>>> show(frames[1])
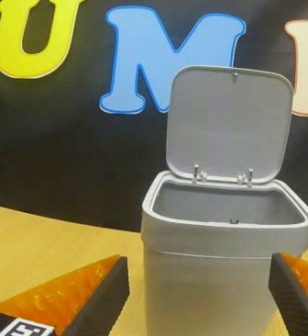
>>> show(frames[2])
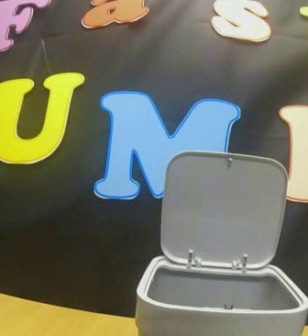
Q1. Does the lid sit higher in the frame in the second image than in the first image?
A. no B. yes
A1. A

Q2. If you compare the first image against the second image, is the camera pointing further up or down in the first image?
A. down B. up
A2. A

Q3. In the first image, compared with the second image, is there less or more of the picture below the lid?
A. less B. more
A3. B

